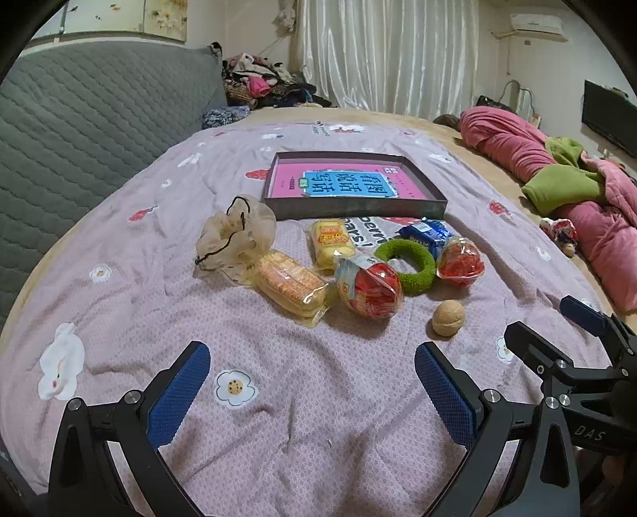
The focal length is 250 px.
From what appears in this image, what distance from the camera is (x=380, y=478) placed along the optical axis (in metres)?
0.116

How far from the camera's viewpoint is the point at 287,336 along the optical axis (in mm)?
203

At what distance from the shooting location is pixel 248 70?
1418mm

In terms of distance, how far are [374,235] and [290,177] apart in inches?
9.28

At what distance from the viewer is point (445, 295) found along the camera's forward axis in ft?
0.766

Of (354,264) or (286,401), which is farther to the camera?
(354,264)

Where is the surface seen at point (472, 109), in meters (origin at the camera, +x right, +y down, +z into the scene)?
(0.712, -0.735, 0.754)

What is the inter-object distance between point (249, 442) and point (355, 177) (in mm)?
478

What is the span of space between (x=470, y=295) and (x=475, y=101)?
3518 mm

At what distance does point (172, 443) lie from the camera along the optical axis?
130 mm

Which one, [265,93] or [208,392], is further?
[265,93]

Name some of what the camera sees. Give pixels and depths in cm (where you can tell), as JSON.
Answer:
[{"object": "blue packet", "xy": [426, 235], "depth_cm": 28.9}, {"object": "walnut", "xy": [448, 318], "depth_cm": 18.9}, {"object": "beige scrunchie", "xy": [235, 237], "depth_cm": 23.5}, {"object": "green ring", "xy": [410, 265]}, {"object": "grey quilted headboard", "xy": [80, 119]}, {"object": "lilac patterned sheet", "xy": [279, 398], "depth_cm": 16.4}]

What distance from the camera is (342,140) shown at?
665 millimetres

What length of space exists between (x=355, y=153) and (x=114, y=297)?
54.3cm

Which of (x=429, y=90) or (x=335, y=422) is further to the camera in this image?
(x=429, y=90)

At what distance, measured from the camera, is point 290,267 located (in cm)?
24.3

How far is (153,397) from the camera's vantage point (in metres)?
0.062

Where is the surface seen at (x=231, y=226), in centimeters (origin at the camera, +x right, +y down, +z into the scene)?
(-9.7, -5.4, 27.2)
